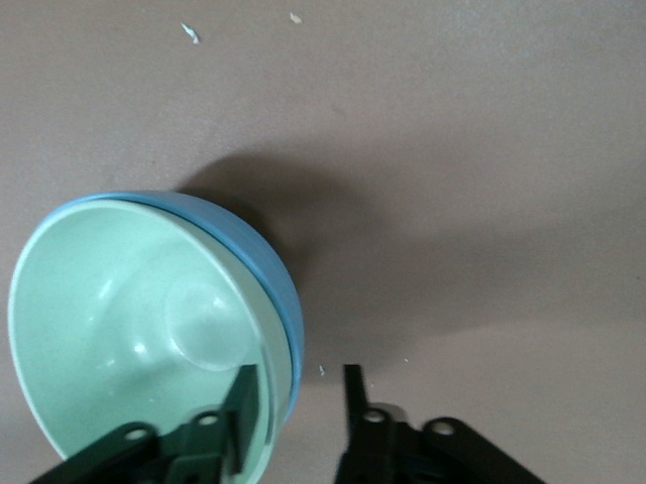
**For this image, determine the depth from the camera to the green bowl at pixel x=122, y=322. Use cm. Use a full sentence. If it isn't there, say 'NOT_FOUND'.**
The camera's distance to the green bowl at pixel x=122, y=322 comes out to 19.4 cm.

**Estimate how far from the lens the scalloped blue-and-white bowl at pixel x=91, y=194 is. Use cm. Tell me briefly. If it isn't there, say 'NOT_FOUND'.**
NOT_FOUND

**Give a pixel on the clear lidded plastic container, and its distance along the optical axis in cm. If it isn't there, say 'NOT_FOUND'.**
NOT_FOUND

